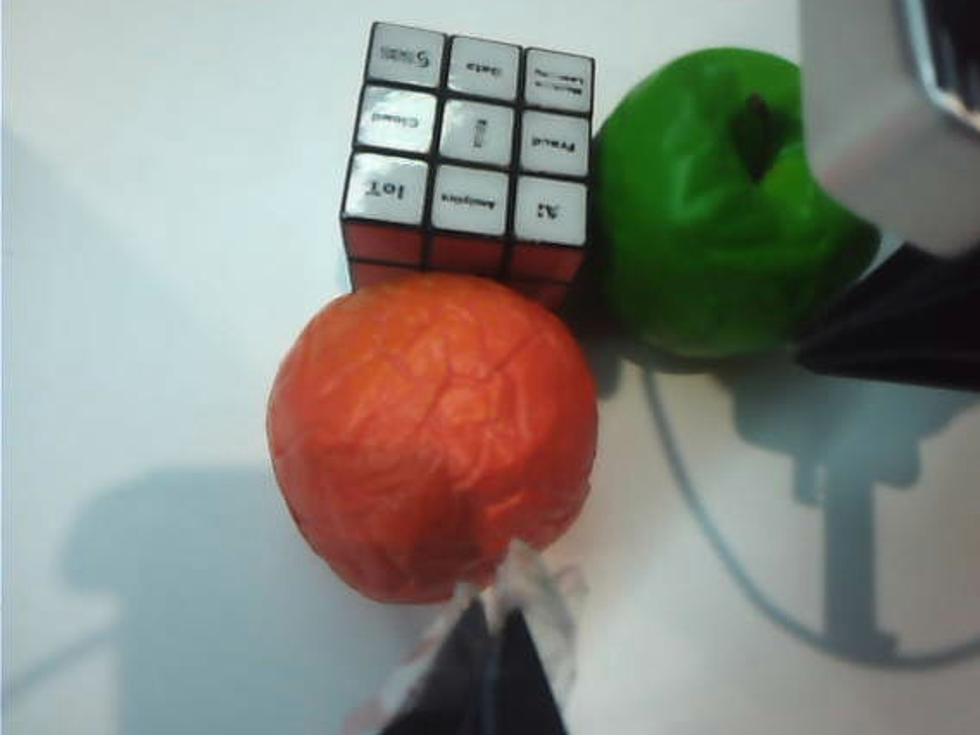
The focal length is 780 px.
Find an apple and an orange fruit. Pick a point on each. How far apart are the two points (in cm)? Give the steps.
Apple: pixel (727, 244), depth: about 18.1 cm
Orange fruit: pixel (435, 408), depth: about 14.7 cm
Offset in the image plane: about 7.1 cm
Depth offset = 18.1 - 14.7 = 3.4 cm
Straight-line distance = sqrt(offset in the image plane^2 + depth offset^2) = sqrt(7.1^2 + 3.4^2) = 7.9 cm
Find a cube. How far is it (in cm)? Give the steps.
Location: (470, 161)
Opposite edges: (353, 153), (588, 176)
Apparent size = sqrt((588 - 353)^2 + (176 - 153)^2) = 236 px
Physical size: about 5.5 cm
Distance from the camera = focal length * physical size / apparent size = 780 * 5.5 / 236 = 18.2 cm
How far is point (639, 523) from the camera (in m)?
0.218
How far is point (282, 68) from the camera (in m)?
0.248
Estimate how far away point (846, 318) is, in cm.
18.1
